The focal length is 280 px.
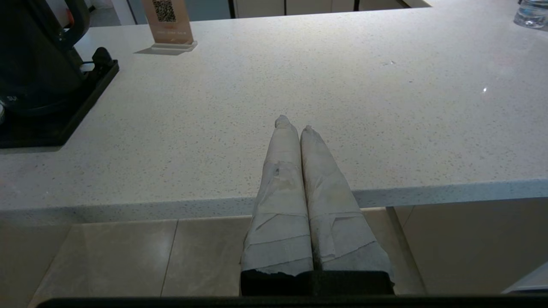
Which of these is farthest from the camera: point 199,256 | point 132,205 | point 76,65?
point 199,256

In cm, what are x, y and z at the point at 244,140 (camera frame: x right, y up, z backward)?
(-4.4, 2.4, -40.9)

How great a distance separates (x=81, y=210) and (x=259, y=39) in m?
0.506

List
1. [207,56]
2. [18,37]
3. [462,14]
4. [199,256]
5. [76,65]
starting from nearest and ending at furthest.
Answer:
1. [18,37]
2. [76,65]
3. [207,56]
4. [462,14]
5. [199,256]

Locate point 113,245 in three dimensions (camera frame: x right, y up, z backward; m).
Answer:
(-0.720, -0.395, -1.237)

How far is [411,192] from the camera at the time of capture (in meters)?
0.351

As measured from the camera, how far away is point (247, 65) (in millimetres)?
566

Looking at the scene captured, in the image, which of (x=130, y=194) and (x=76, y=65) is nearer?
(x=130, y=194)

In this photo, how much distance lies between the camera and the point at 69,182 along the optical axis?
36.8 cm

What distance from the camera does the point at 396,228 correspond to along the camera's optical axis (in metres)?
1.243

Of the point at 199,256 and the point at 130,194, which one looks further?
the point at 199,256

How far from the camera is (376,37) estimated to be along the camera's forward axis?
24.82 inches

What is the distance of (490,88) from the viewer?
483mm

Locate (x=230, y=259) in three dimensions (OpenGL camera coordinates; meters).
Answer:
(-0.184, -0.429, -1.166)

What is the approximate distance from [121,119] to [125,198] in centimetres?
17.9

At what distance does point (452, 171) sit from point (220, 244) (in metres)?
1.042

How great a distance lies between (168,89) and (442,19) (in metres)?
0.689

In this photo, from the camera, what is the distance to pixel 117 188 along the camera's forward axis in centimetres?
35.5

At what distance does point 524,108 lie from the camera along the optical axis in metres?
0.441

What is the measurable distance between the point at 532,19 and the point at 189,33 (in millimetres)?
793

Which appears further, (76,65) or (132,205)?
(76,65)

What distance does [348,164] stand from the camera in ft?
1.219

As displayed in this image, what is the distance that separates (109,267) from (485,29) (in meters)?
1.512
